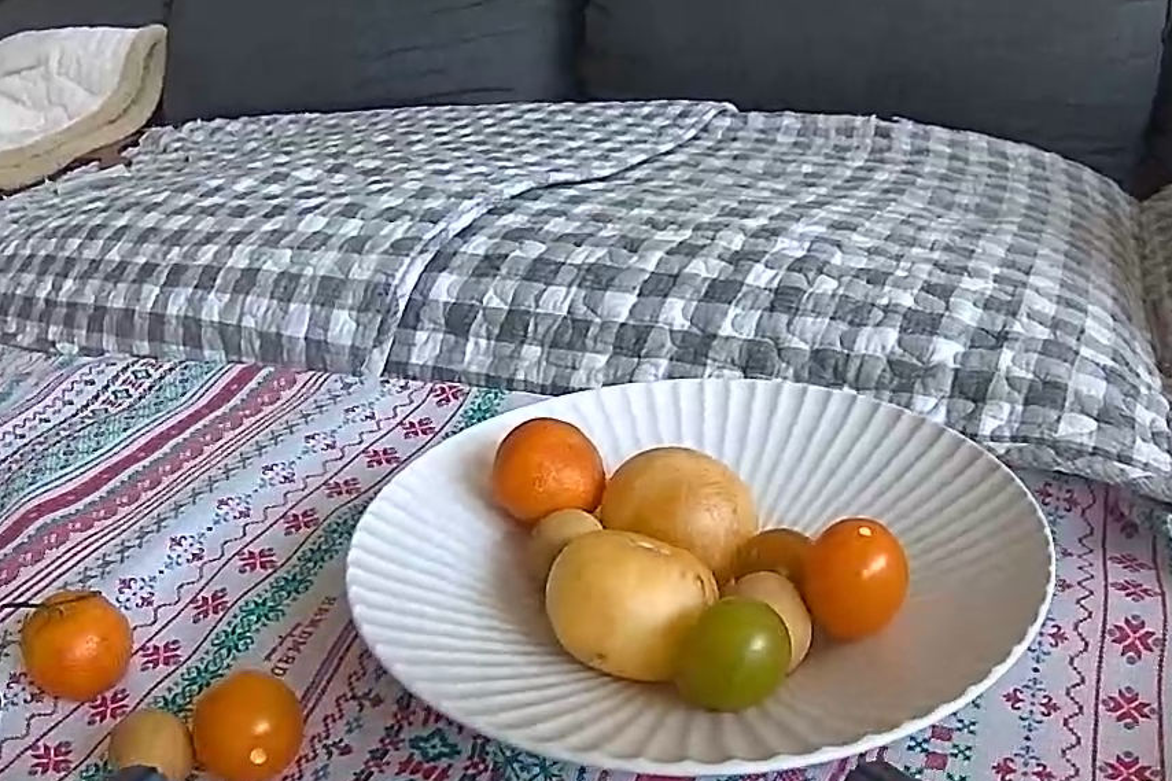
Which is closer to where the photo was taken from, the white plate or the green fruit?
The green fruit.
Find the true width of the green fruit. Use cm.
Approximately 3 centimeters.
